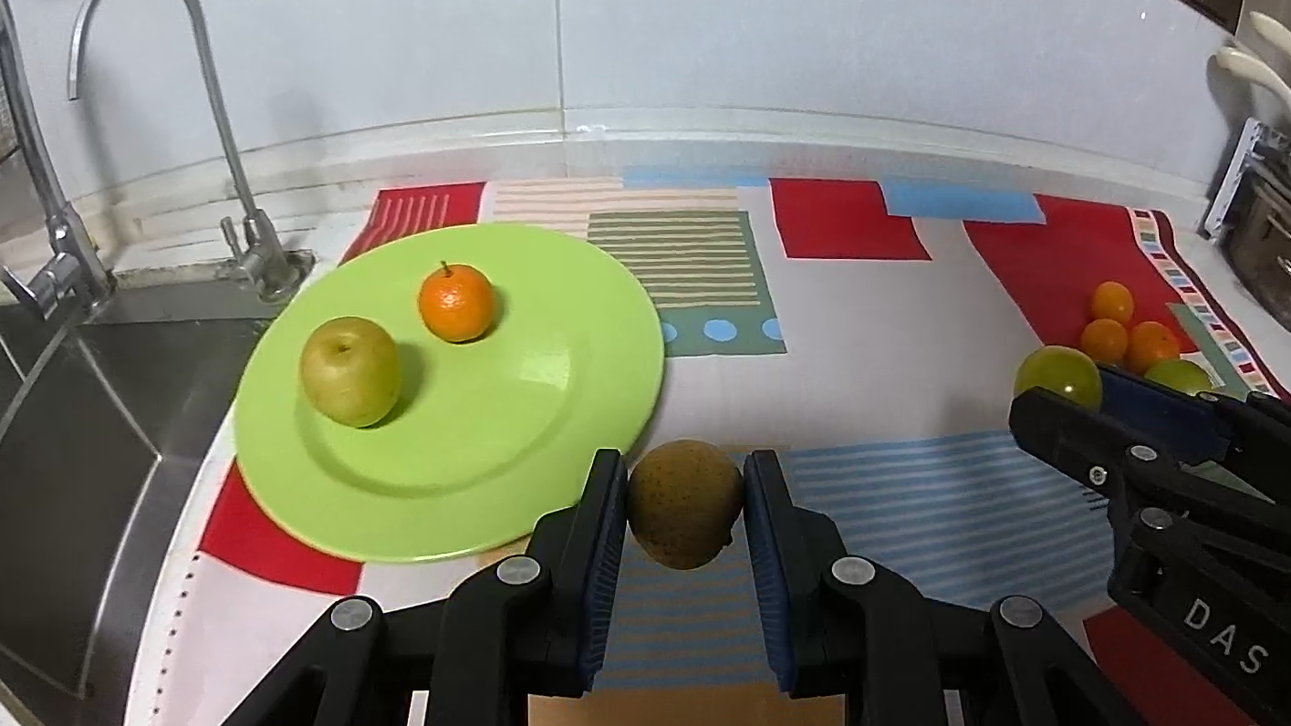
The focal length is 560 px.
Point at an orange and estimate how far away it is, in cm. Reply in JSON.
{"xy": [454, 302], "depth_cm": 25.7}
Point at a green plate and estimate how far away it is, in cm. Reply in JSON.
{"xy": [490, 438], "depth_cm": 23.2}
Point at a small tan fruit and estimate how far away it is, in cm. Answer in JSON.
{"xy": [682, 483], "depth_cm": 11.1}
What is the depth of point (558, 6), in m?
0.33
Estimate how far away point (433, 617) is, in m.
0.07
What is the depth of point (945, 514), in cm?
21.3
